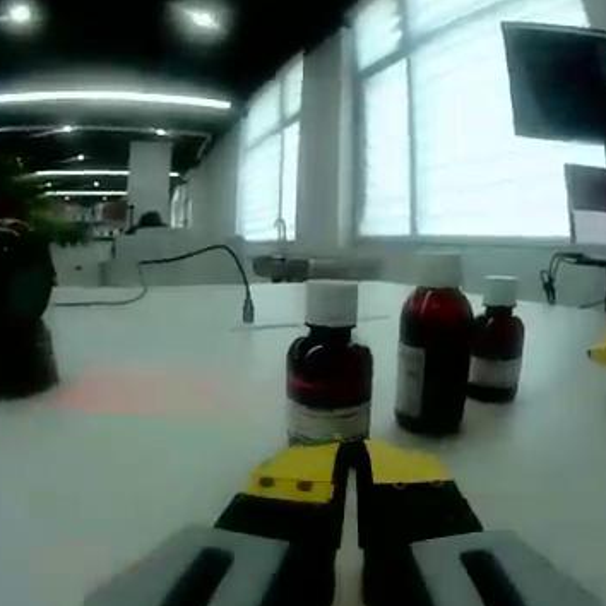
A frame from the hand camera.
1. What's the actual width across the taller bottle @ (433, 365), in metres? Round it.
I'd say 0.04 m.
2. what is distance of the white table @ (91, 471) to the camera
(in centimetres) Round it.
Around 15 cm.
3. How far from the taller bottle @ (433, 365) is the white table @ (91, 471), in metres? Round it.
Looks like 0.21 m.
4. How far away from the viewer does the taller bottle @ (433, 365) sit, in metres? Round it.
Depth: 0.21 m.
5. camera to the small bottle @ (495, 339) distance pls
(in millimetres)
Looks like 253 mm.
